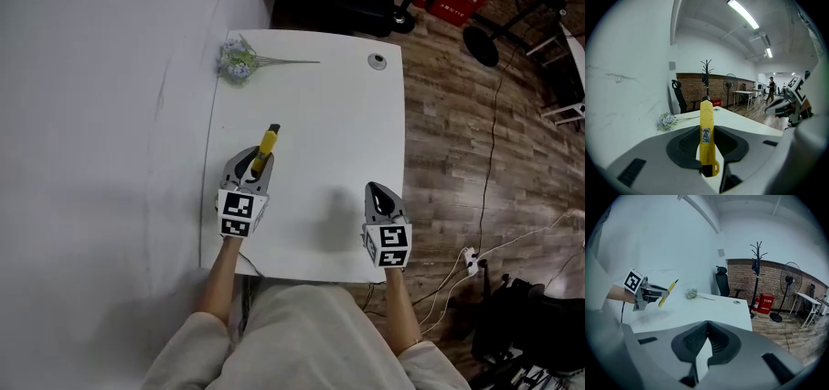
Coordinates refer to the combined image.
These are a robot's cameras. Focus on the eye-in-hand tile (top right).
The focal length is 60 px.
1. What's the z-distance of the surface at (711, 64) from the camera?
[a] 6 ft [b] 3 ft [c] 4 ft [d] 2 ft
a
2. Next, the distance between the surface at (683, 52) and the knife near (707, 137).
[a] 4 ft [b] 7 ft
b
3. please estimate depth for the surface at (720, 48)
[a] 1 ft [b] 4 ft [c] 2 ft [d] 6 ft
d
